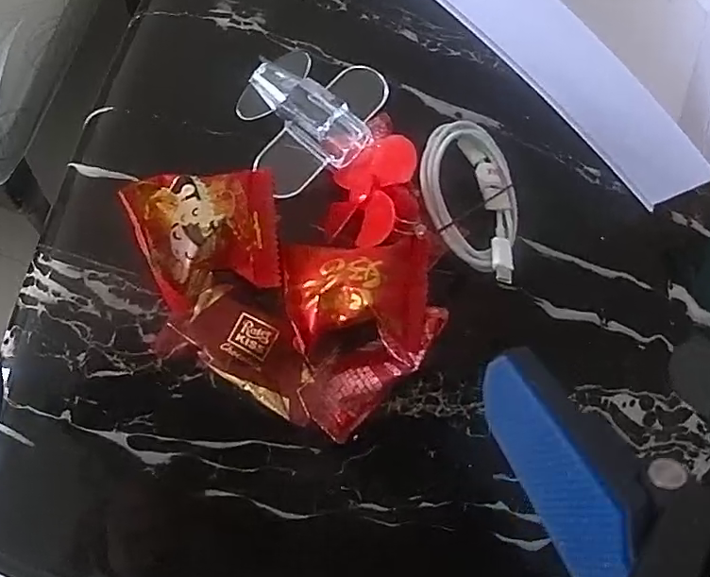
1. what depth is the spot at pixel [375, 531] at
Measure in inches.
Approx. 9.4 in
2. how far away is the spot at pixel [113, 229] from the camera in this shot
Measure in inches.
Approx. 8.7 in
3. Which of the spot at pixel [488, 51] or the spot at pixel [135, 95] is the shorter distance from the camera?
The spot at pixel [135, 95]
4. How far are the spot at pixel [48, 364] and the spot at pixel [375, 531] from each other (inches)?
Approx. 6.0 in
